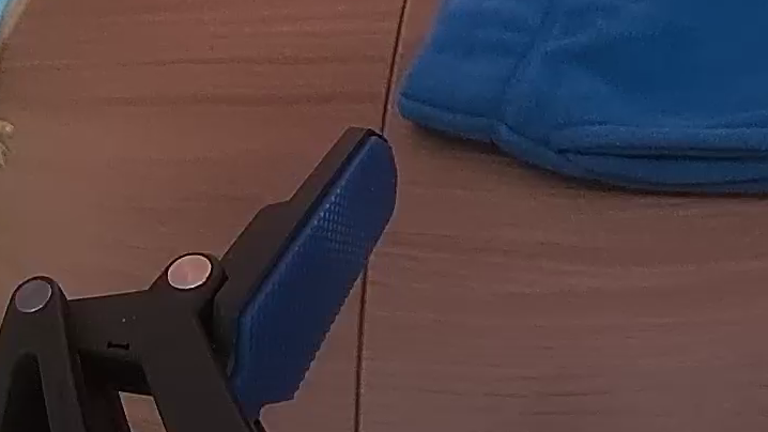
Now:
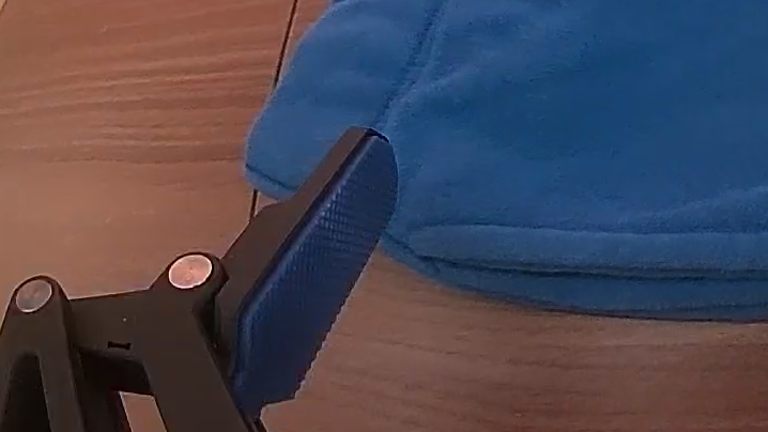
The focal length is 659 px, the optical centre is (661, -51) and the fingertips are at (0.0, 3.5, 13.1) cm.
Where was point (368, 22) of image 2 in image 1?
[502, 2]
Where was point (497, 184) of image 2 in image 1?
[609, 103]
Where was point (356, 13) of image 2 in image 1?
out of view
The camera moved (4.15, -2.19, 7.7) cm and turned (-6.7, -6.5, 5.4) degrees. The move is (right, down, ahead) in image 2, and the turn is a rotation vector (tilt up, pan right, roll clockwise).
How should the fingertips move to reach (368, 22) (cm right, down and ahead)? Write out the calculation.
In image 1: (502, 2)
Lens distortion: too large to triangulate
Depth by eye ≈ 14.2 cm
Right of the camera ≈ -6.8 cm
Down from the camera ≈ 1.7 cm
From the fingertips = (right, down, depth) - fingertips = (-6.8, 1.7, 14.2) - (0.0, 3.5, 13.1) = (-6.8, -1.8, 1.1) cm
Between the fingers? no
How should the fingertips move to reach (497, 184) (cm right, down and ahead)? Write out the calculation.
In image 1: (609, 103)
Lens distortion: significant, but it mostly cancels in the depth
With the camera's turn undone = (609, 103) rotated by (6.7, 6.5, -5.4) degrees = (695, 24)
Disparity in x = 695 - 497 = 198 px
Pixels from centre = 695 - 661 = 34 px
Depth = (focal length · move right - pixels from centre · move ahead) / disparity = (659 · 4.15 - 34 · 7.7) / 198 = (2734.85 - 261.8) / 198 = 2473.05 / 198 = 12.5 cm
Right of the camera ≈ -3.3 cm
Down from the camera ≈ 4.8 cm
From the fingertips = (right, down, depth) - fingertips = (-3.3, 4.8, 12.5) - (0.0, 3.5, 13.1) = (-3.3, 1.3, -0.6) cm
Between the fingers? maybe
